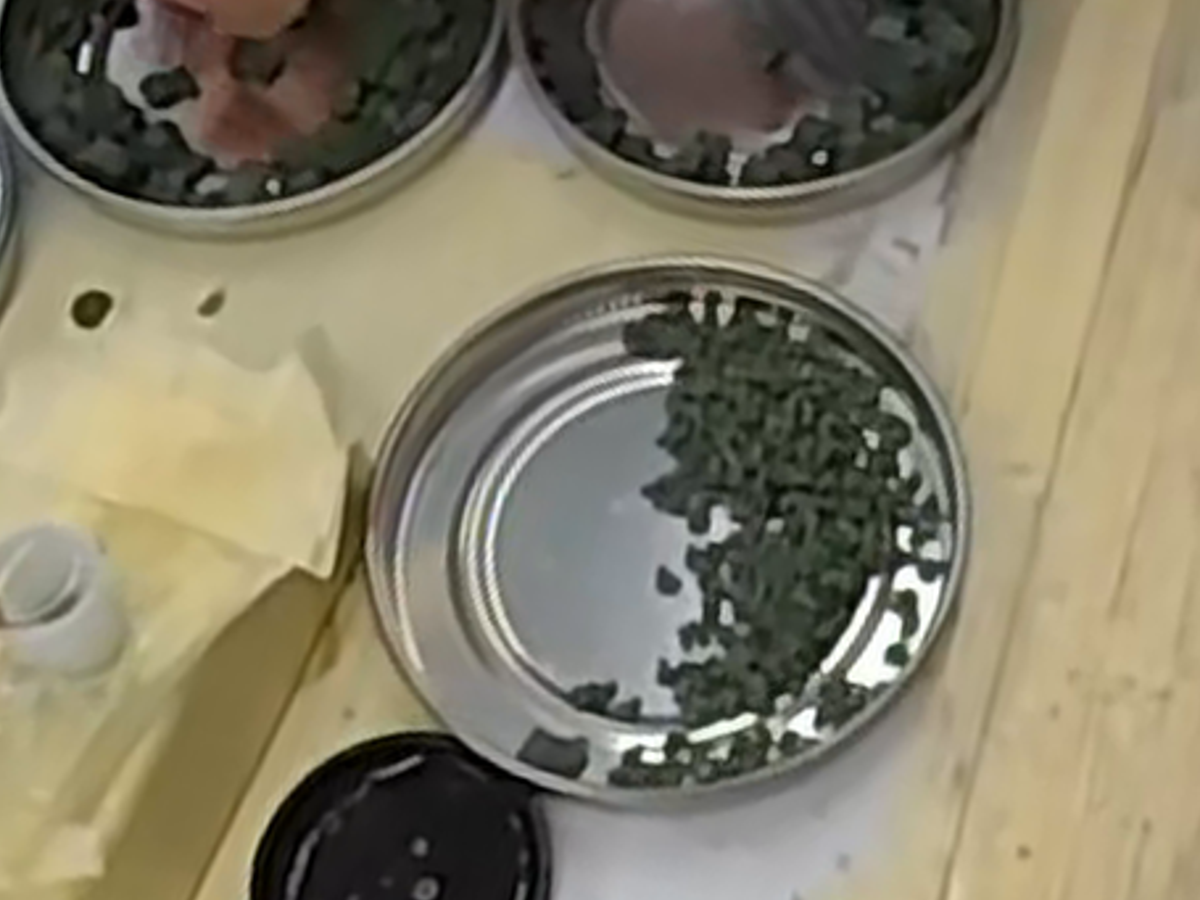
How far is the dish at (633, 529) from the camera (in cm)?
28.8
